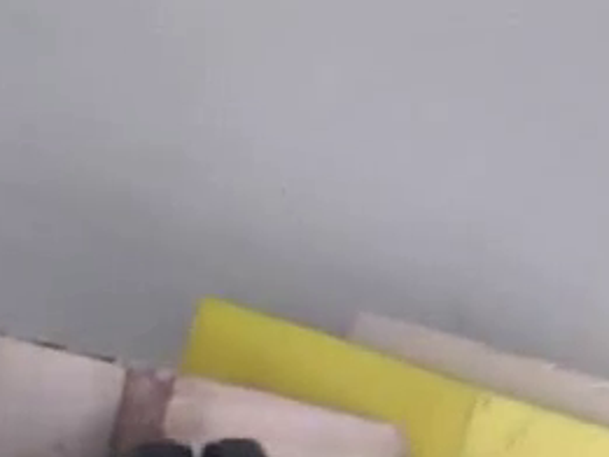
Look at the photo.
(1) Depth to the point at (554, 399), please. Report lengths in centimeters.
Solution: 22.5
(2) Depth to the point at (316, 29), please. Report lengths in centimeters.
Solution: 40.9
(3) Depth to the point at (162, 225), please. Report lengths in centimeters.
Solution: 43.2
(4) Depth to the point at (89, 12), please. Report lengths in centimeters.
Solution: 50.3
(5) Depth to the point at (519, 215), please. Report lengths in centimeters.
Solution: 33.7
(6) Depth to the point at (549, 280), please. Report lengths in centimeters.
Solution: 32.5
